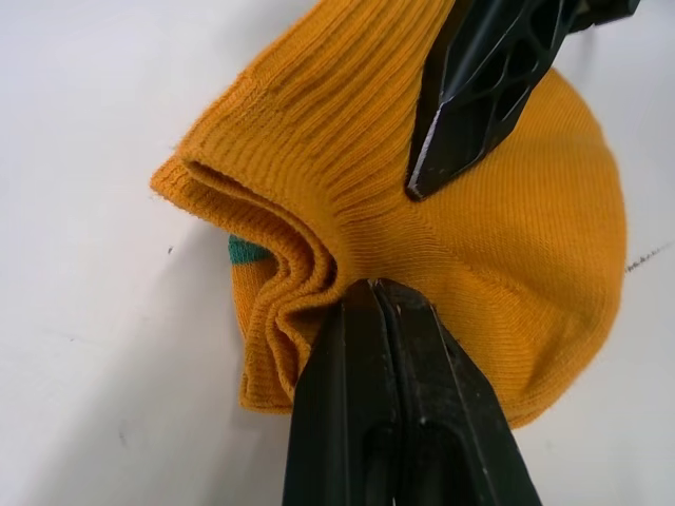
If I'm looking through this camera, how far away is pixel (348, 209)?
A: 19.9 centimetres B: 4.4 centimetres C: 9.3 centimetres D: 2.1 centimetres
C
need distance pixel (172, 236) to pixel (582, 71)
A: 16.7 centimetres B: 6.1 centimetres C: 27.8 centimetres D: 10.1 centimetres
A
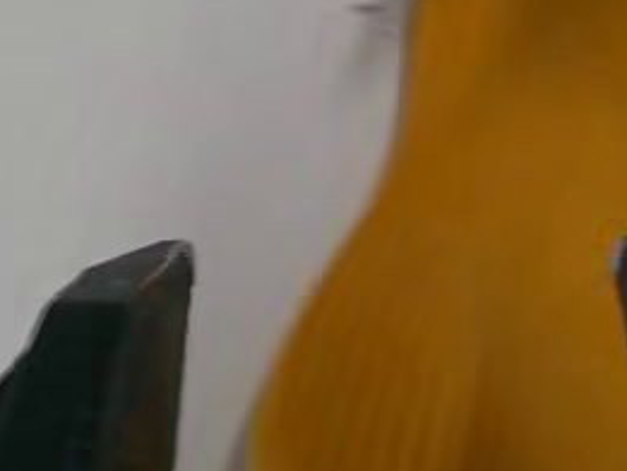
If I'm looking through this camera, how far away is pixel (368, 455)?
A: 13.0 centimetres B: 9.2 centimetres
A
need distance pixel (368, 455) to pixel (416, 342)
2.0 centimetres
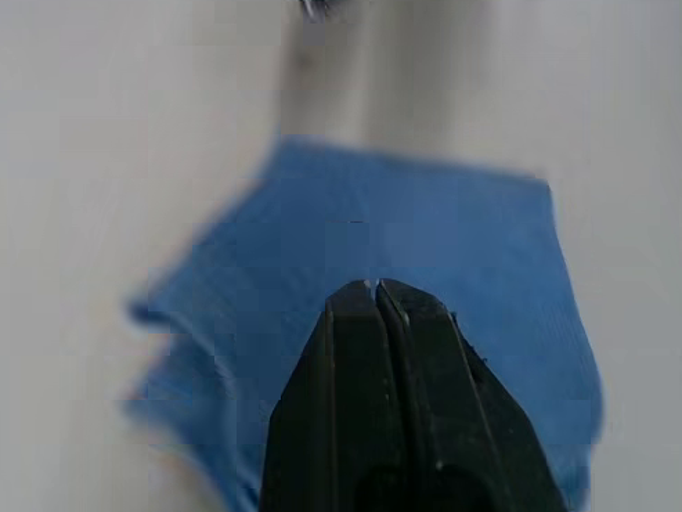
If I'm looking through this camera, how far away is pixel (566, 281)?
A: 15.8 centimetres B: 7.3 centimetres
A
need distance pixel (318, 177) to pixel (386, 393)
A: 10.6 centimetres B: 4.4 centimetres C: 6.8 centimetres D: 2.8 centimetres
A
